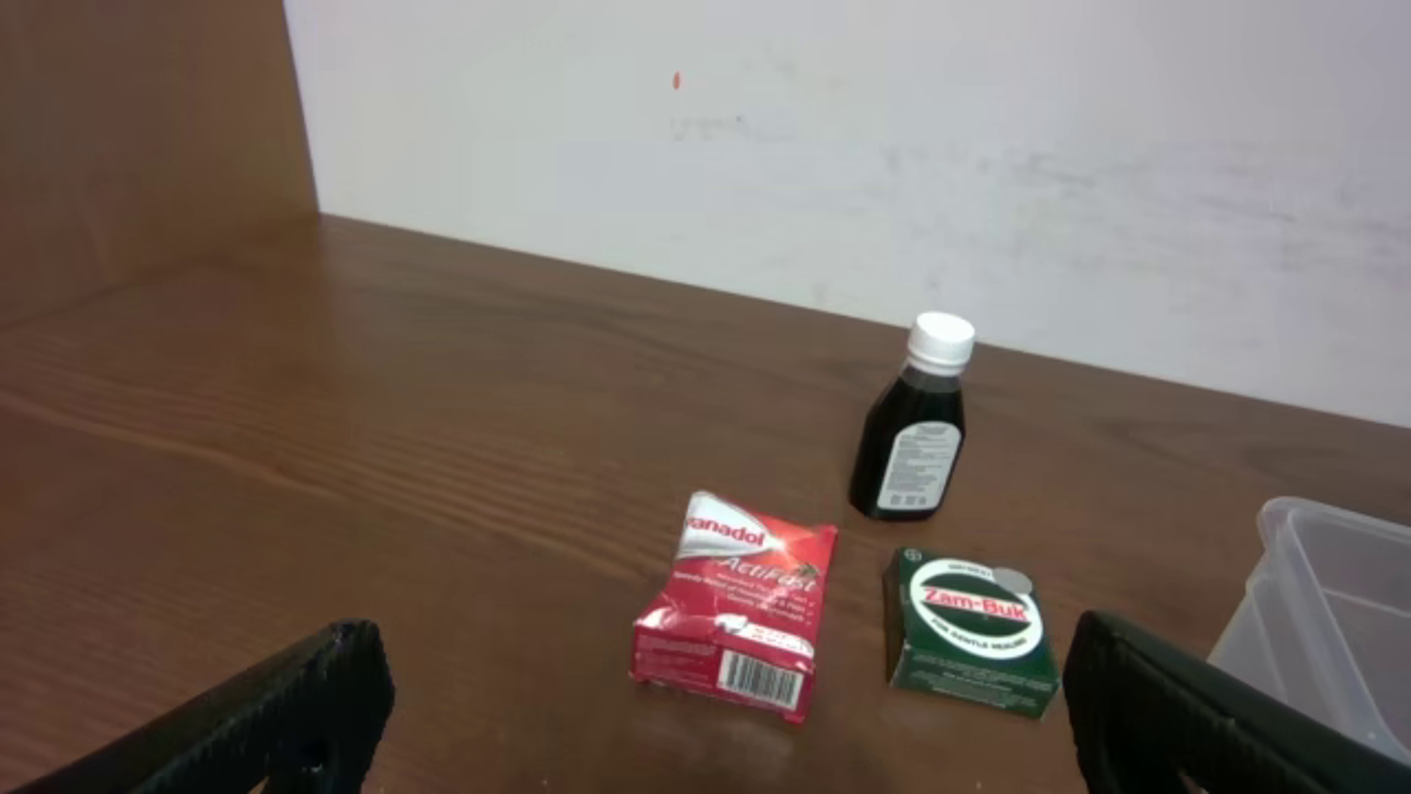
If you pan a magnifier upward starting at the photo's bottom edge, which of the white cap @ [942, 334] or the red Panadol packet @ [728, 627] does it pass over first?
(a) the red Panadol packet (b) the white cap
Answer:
a
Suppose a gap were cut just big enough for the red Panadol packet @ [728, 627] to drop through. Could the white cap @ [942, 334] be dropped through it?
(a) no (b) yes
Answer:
b
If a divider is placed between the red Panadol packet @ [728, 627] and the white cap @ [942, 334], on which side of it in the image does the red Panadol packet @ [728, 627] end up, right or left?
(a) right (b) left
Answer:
b
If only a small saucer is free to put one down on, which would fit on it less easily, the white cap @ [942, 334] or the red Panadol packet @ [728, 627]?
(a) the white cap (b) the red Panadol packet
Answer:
b
